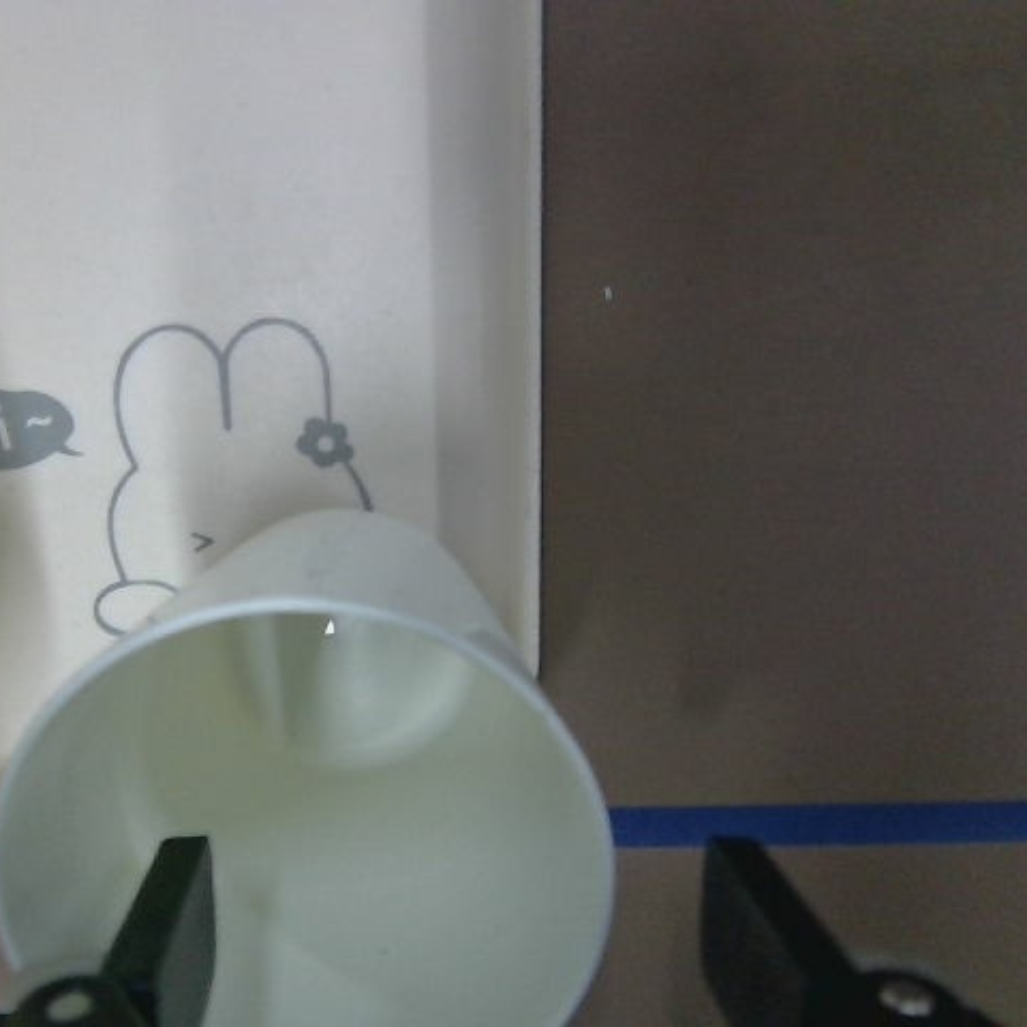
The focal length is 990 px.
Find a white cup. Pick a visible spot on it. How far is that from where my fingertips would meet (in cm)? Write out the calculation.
Where the fingertips would meet: at (469, 873), depth ≈ 16.0 cm
White cup: at (328, 711), depth ≈ 20.8 cm
Forward = object depth − fingertip depth = 20.8 − 16.0 = 4.8 cm
Right of the fingertips ≈ -2.6 cm
Down from the fingertips ≈ -1.7 cm
Straight-line distance = √(forward² + right² + down²) = √(4.8² + (-2.6)² + (-1.7)²) = 5.7 cm
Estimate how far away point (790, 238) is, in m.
0.182
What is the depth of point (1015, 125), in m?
0.176
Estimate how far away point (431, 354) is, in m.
0.187
